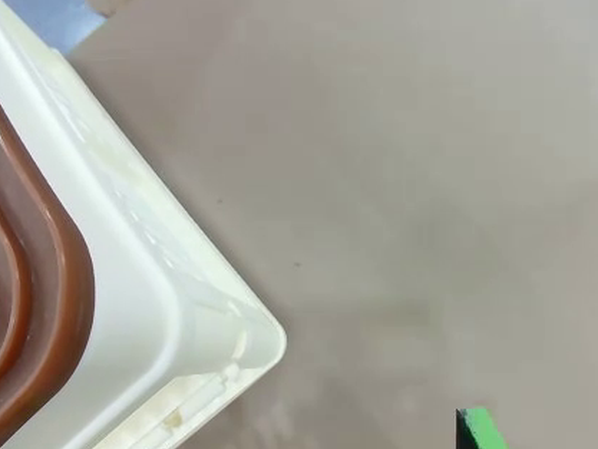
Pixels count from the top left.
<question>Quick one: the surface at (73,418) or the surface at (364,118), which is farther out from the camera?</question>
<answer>the surface at (364,118)</answer>
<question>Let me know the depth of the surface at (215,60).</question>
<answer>11.9 inches</answer>
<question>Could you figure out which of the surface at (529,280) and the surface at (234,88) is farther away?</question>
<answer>the surface at (234,88)</answer>
